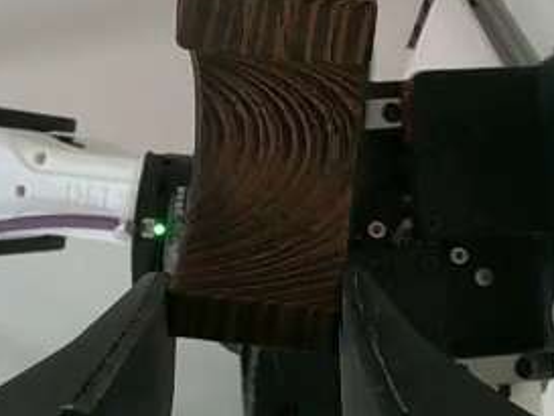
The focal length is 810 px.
Operator: How far does the camera sit from the grained block near (268,165)?
Robot: Roughly 13.9 cm.
Operator: If I'm looking through this camera, how far away is the surface at (496,364)?
Robot: Roughly 23.7 cm.
Operator: What depth does the camera see the surface at (341,226) at?
Robot: Roughly 13.8 cm.
Operator: Depth of the surface at (544,163) minus depth of the surface at (380,390)?
Robot: Roughly 14.0 cm.
Operator: What's the camera's distance to the surface at (337,25)?
Robot: Roughly 12.3 cm.
Operator: Depth of the surface at (281,398) from the viewer?
Robot: Roughly 21.8 cm.
